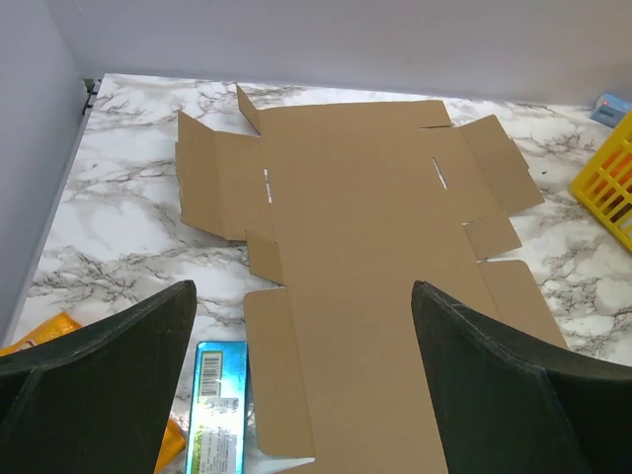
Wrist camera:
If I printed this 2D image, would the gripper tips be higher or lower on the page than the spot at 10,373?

higher

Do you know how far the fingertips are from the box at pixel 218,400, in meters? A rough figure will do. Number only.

0.25

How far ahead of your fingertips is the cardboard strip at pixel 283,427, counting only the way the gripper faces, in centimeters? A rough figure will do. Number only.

2

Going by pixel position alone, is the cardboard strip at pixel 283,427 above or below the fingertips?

below

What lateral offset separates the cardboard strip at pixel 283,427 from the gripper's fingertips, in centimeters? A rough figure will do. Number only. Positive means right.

-3

